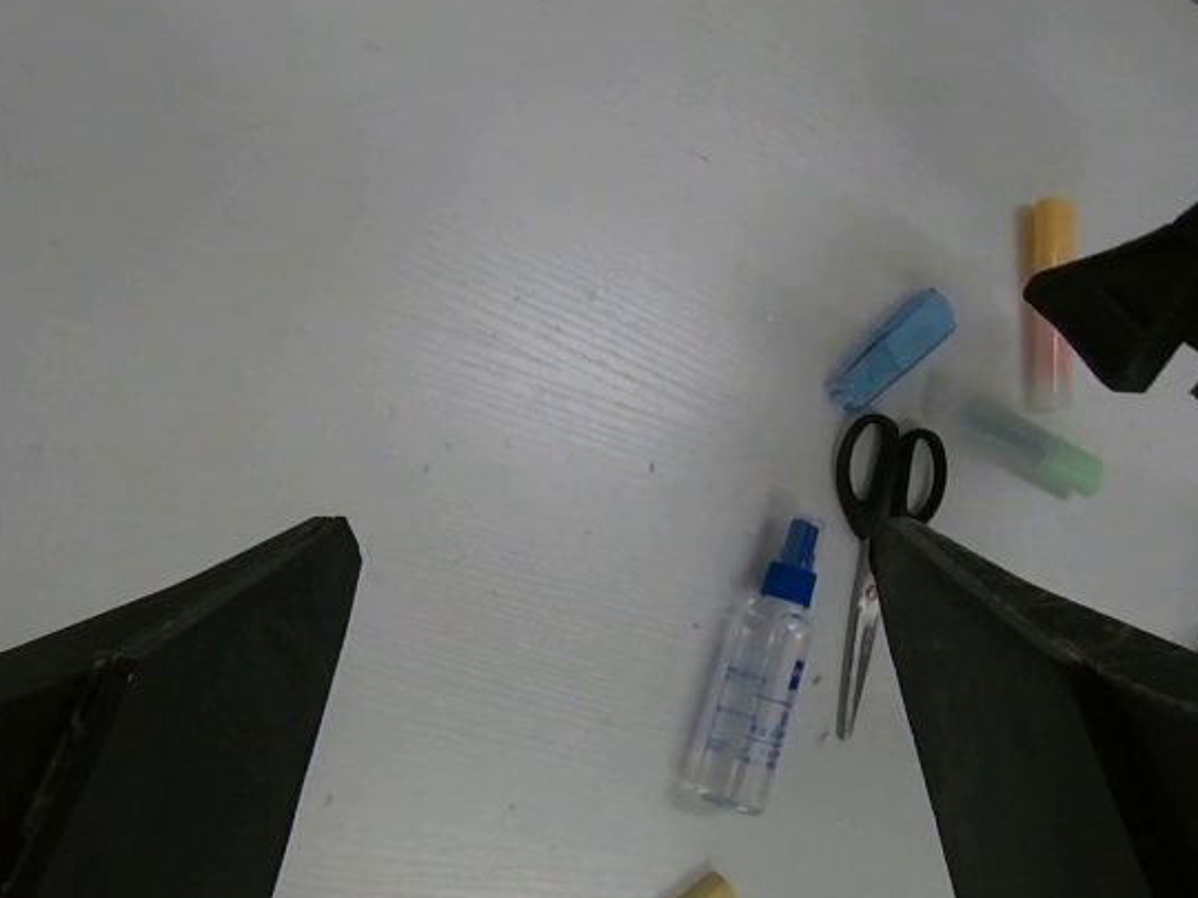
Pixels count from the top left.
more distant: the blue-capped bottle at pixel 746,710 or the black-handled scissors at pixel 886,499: black-handled scissors
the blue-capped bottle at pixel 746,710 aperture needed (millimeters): 37
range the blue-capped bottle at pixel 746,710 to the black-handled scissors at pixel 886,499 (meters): 0.128
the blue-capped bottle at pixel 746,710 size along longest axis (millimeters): 127
